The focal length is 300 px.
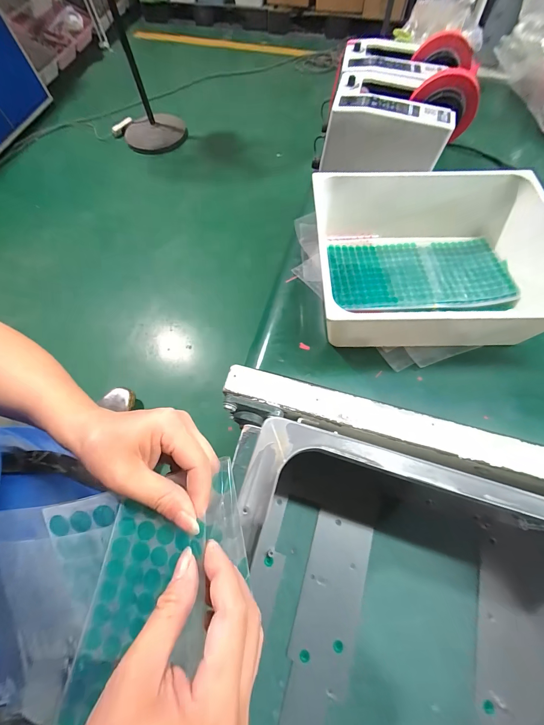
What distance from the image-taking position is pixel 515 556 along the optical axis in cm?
36.7

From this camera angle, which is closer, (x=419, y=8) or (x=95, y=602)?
(x=95, y=602)

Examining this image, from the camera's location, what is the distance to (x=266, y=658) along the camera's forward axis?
33.4 centimetres

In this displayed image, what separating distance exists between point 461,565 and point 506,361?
0.304 meters

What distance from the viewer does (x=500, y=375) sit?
17.98 inches

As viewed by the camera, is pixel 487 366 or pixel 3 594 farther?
pixel 487 366

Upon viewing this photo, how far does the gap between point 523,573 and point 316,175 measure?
617mm

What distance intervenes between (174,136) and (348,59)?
5.366ft

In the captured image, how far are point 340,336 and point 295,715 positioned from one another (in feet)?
1.427

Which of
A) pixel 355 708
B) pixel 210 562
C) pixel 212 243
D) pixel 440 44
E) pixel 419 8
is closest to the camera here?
pixel 210 562

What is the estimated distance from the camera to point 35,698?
222mm

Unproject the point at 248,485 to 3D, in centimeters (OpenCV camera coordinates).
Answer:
(-2.4, 12.6, 30.3)

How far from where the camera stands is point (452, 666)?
0.329 meters

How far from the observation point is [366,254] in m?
0.534

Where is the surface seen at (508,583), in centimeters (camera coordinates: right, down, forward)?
(28.3, 26.5, 35.4)

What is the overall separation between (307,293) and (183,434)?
0.392 m

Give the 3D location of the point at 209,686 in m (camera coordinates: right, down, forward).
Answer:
(-0.027, 0.141, 0.130)

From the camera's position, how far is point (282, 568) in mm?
366

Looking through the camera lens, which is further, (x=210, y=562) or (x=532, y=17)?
(x=532, y=17)

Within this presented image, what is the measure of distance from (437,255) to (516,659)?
1.838ft

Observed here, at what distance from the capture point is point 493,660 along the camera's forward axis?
326 mm

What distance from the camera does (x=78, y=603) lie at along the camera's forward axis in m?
0.198

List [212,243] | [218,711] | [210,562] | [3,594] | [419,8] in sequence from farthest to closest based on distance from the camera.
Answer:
1. [212,243]
2. [419,8]
3. [3,594]
4. [210,562]
5. [218,711]
